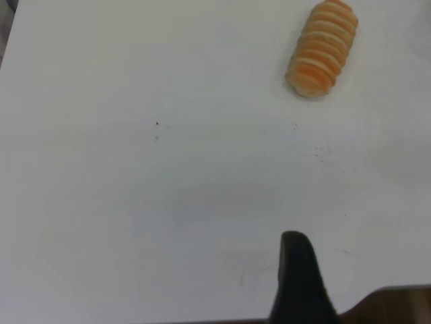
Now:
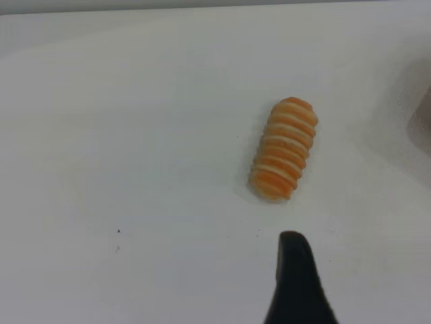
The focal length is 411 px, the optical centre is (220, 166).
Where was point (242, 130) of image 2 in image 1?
[279, 35]
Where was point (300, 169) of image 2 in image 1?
[339, 65]
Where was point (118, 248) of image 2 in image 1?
[158, 138]
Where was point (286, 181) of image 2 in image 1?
[325, 73]
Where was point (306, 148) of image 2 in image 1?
[346, 46]
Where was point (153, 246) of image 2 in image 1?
[192, 137]
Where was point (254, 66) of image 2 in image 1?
out of view
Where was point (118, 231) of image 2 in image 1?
[157, 123]
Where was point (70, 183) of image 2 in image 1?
[112, 82]
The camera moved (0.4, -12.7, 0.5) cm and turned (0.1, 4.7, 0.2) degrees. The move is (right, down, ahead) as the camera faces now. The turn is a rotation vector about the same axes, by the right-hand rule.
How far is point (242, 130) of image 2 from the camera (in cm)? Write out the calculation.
Match in image 1: (279, 35)
Lens distortion: small
Without the rotation = (279, 35) rotated by (-0.1, -4.7, -0.2) degrees = (244, 37)
Parallax in y = 37 - 130 = -93 px
Pixels from centre = 37 - 166 = -129 px
Depth = (focal length * move down - pixels from centre * move ahead) / parallax = (411 * (-12.7) - (-129) * 0.5) / (-93) = (-5219.7 - (-64.5)) / (-93) = -5155.2 / (-93) = 55.4 cm
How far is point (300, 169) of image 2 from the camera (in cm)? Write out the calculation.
Match in image 1: (339, 65)
Lens distortion: small
Without the rotation = (339, 65) rotated by (-0.1, -4.7, -0.2) degrees = (303, 67)
Parallax in y = 67 - 169 = -102 px
Pixels from centre = 67 - 166 = -99 px
Depth = (focal length * move down - pixels from centre * move ahead) / parallax = (411 * (-12.7) - (-99) * 0.5) / (-102) = (-5219.7 - (-49.5)) / (-102) = -5170.2 / (-102) = 50.7 cm
